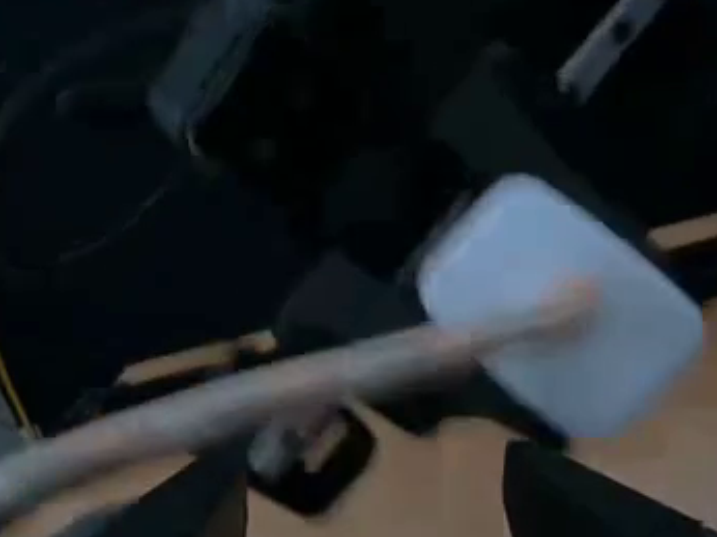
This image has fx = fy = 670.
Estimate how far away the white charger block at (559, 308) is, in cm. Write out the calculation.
Physical size ≈ 4.2 cm
Endpoints: (461, 220), (658, 398)
Size in pixels = √((658 - 461)² + (398 - 220)²) = 266 px
Depth = focal length · physical size / size in pixels = 670 · 4.2 / 266 = 10.6 cm
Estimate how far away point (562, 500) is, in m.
0.084
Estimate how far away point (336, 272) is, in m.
0.181
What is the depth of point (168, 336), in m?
1.284
